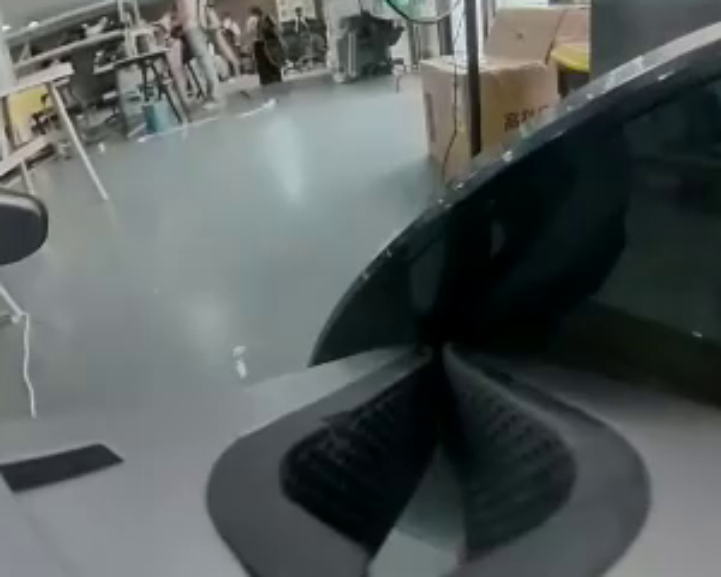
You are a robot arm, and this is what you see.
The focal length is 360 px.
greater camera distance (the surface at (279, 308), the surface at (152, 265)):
the surface at (152, 265)
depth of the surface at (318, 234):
1.42 m
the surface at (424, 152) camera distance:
1.80 m
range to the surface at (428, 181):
1.55 m
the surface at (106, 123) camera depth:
4.28 m
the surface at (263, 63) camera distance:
4.50 m
